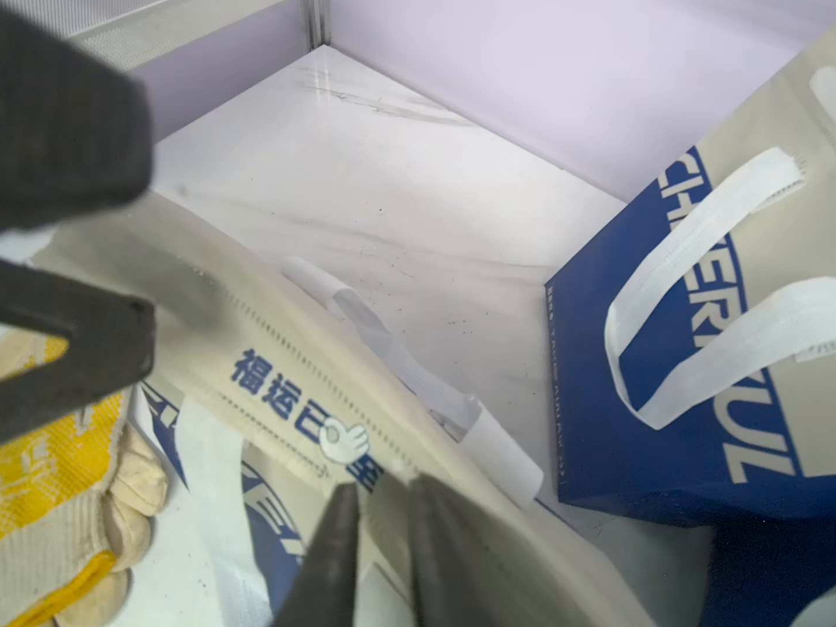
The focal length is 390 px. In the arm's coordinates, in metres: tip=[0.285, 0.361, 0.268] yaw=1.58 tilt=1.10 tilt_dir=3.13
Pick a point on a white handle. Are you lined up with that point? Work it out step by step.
White handle: at (813, 320)
Spot straight below the gripper: (384, 503)
Gap right in the picture: about 0.171 m
Gap up in the picture: about 0.065 m
Picture right, in the arm's axes = (cos(yaw), sin(yaw)) = (cos(1.58), sin(1.58)) = (-0.009, 1.000)
Picture up, in the arm's axes = (-sin(yaw), cos(yaw)) = (-1.000, -0.009)
Move = gap right * picture right + gap up * picture up = 0.171 * (-0.009, 1.000) + 0.065 * (-1.000, -0.009) = (-0.067, 0.170) m
New position = tip + move = (0.285, 0.361) + (-0.067, 0.170) = (0.218, 0.531) m
Length of the move = sqrt((-0.067)^2 + 0.170^2) = 0.183 m
Lined up (within 0.02 m)? 0.183 >= 0.02, so no
